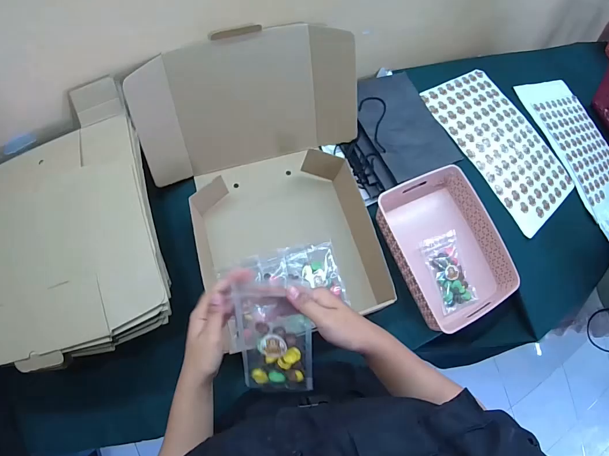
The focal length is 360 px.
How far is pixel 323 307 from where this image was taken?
40.1 centimetres

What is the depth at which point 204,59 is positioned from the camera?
0.614 m

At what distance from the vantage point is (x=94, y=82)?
539 mm

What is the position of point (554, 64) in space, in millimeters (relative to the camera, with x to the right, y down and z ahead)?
(1010, -601, 1029)

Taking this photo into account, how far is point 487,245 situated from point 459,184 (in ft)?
0.514

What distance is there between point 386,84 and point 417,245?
43.8cm

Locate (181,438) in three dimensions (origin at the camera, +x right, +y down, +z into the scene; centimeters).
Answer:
(-14.8, 27.4, 37.5)

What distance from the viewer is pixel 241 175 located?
78.7 cm

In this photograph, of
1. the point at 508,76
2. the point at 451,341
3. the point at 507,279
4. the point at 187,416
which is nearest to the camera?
the point at 187,416

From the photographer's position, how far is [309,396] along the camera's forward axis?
46.4 cm

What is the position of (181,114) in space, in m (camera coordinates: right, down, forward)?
(-0.251, -0.231, 0.670)

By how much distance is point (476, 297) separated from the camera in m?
0.711

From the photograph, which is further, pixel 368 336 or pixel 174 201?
pixel 174 201

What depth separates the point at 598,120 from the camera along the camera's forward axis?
93.3 centimetres

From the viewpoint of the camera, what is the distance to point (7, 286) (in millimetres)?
419

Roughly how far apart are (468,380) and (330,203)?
1.219m

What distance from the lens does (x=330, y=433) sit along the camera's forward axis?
295mm

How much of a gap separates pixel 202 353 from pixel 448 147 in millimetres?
729

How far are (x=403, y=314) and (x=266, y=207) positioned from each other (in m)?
0.380

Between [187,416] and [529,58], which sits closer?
[187,416]

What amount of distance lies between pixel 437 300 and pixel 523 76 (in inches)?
33.93

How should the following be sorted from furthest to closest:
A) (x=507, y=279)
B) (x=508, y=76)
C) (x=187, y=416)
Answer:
(x=508, y=76) → (x=507, y=279) → (x=187, y=416)

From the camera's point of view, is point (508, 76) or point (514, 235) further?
point (508, 76)
